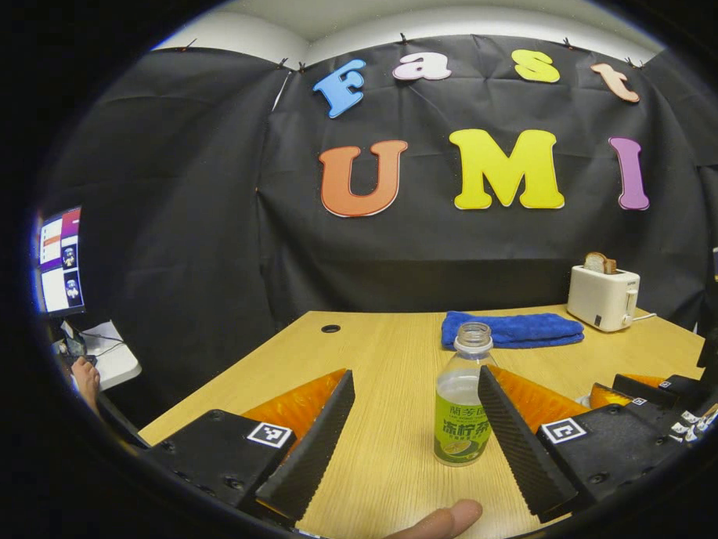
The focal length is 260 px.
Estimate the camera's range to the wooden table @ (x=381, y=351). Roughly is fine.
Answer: ~47 cm.
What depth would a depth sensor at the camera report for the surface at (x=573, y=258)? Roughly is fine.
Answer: ~53 cm.
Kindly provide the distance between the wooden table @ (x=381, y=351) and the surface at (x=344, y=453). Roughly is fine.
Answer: ~27 cm.
